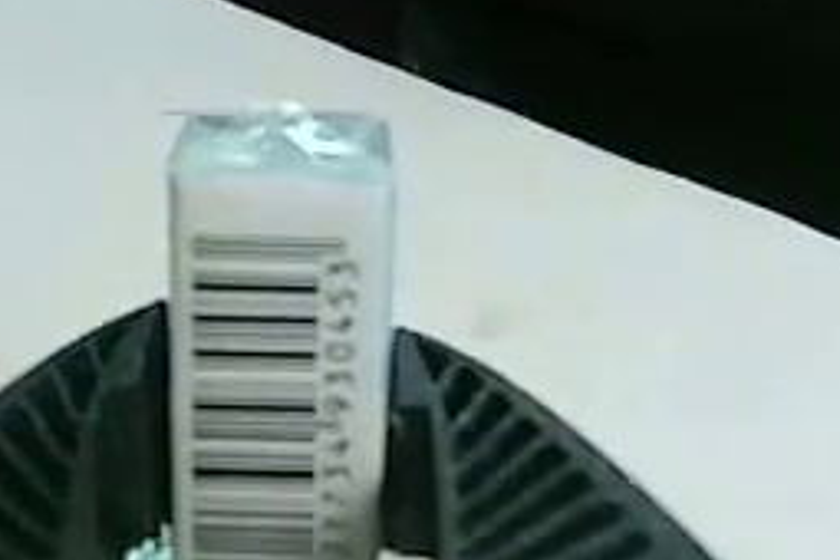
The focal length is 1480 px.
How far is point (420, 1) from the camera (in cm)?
90.0
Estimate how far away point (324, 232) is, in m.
0.12
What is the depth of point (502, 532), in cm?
10.5
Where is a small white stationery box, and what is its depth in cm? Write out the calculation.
Pixel: (281, 317)
Edges: (172, 505), (380, 505)
Size in the image = 380 − 172 = 208 px
Physical size ≈ 1.8 cm
Depth = focal length × physical size ÷ size in the image = 1480 × 1.8 ÷ 208 = 12.8 cm
